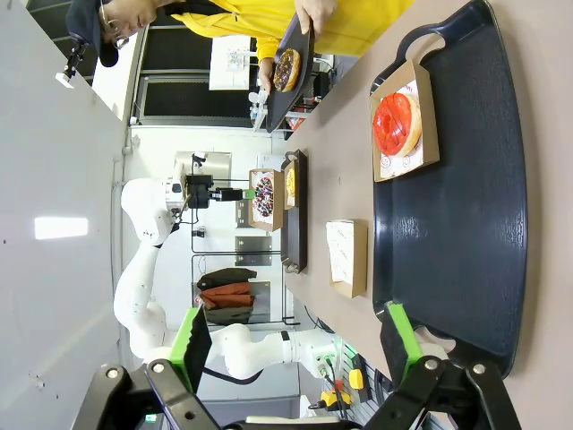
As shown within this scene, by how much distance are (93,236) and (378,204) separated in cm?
363.4

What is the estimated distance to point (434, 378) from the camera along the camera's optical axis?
83 millimetres

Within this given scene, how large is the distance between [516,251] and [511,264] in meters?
0.014

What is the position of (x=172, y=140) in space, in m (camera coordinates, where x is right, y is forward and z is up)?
(-1.647, 4.334, 1.167)

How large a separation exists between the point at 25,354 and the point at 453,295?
8.890ft

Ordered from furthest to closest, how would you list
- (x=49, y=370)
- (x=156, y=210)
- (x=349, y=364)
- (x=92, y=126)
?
(x=92, y=126) → (x=49, y=370) → (x=349, y=364) → (x=156, y=210)

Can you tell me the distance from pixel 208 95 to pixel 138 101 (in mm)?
1098

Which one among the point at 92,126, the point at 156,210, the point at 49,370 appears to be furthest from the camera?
the point at 92,126

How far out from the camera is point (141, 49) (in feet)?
13.634

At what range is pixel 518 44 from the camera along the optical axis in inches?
8.85

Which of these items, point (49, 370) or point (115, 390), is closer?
point (115, 390)

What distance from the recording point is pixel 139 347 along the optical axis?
936 mm

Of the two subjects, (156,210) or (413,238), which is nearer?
(413,238)

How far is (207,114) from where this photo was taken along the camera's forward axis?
177.45 inches

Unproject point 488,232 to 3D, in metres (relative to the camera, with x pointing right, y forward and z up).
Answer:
(0.209, 0.293, -0.011)

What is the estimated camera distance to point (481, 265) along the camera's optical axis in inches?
11.91

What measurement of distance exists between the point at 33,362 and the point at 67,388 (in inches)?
25.82

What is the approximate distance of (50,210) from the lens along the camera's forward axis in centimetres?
228.8

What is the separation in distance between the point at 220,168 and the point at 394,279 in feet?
13.551

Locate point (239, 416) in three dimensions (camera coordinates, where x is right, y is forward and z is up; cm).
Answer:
(-74.4, 434.9, -299.0)

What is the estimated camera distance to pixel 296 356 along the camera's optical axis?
1069 mm

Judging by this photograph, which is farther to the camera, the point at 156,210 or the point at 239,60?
the point at 239,60

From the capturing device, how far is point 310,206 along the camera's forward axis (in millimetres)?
946
